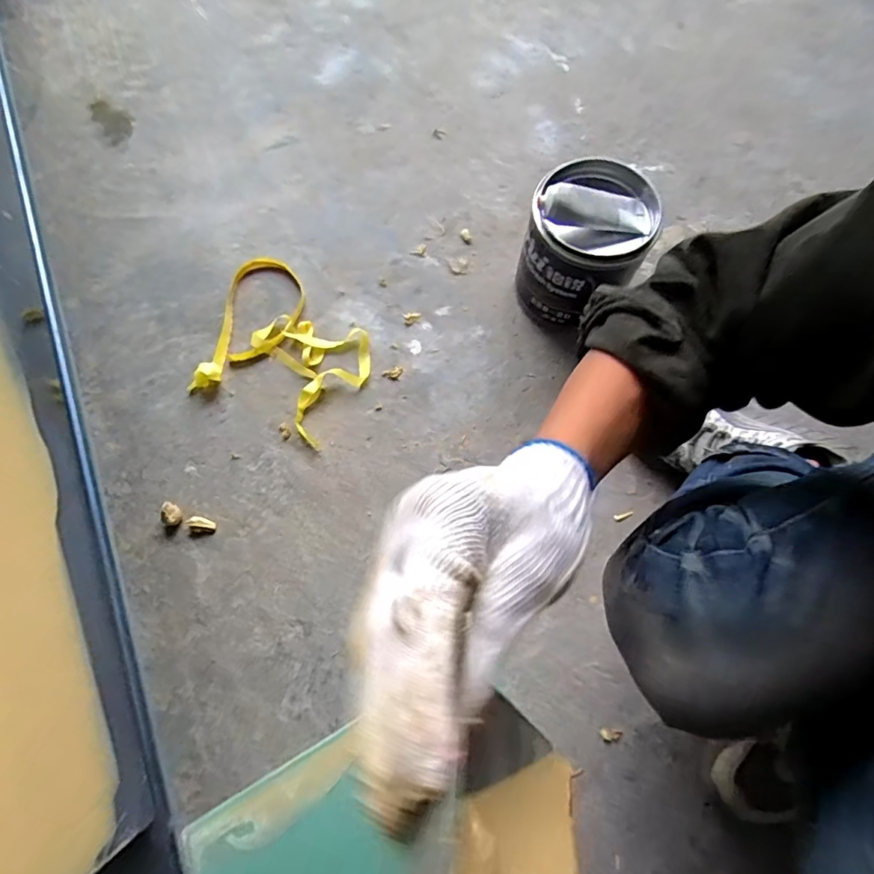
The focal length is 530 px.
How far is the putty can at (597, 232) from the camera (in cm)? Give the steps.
Endpoints: (574, 160), (574, 324)
True span ≈ 21.8 cm
Apparent span = 324 - 160 = 164 px
Depth = focal length * true span / apparent span = 530 * 21.8 / 164 = 70.5 cm
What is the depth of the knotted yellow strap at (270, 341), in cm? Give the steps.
Endpoints: (223, 309), (370, 375)
True span ≈ 22.3 cm
Apparent span = sqrt((370 - 223)^2 + (375 - 309)^2) = 161 px
Depth = focal length * true span / apparent span = 530 * 22.3 / 161 = 73.4 cm
